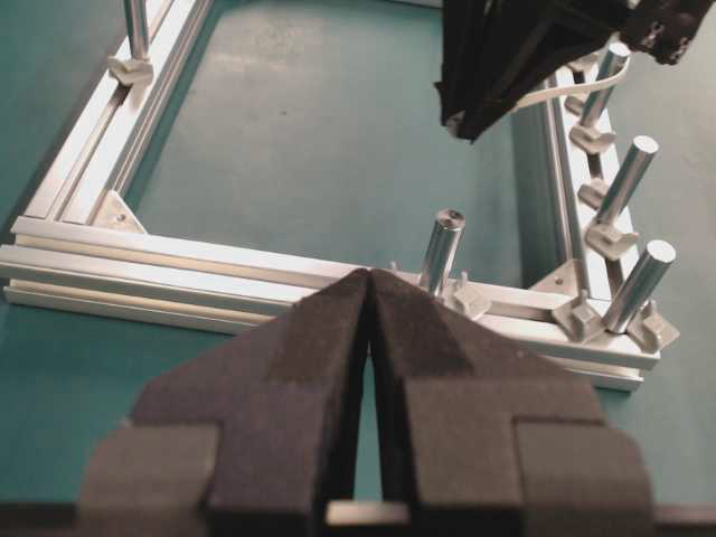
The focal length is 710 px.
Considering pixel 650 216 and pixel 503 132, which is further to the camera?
pixel 503 132

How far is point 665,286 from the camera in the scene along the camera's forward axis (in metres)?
0.396

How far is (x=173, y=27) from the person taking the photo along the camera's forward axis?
18.28 inches

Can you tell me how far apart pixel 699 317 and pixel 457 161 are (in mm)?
166

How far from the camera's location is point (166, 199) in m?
0.397

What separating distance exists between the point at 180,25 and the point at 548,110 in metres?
0.250

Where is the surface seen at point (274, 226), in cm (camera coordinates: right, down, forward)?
(-3.9, -2.1, 39.3)

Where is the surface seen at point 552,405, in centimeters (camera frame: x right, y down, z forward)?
(2.2, 1.5, 7.7)

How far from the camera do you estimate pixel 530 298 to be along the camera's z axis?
1.115 ft

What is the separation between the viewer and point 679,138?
49.0 centimetres

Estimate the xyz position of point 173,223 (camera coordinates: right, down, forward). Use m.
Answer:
(-0.093, -0.022, 0.386)

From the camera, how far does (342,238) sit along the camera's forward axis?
0.392m

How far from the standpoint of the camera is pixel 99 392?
1.033ft

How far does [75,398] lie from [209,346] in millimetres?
63

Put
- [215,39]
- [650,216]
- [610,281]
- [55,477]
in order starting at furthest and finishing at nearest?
[215,39]
[650,216]
[610,281]
[55,477]

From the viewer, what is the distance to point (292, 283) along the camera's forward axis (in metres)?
0.340

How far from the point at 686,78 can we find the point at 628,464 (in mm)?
550

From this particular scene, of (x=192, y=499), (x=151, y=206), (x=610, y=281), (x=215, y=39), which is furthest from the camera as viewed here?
(x=215, y=39)

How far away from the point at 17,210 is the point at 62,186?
3.9 centimetres

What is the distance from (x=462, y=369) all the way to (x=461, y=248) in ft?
1.030

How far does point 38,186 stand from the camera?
0.394 m

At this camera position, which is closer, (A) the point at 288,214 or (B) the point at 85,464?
(B) the point at 85,464

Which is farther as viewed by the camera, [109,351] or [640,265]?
[109,351]
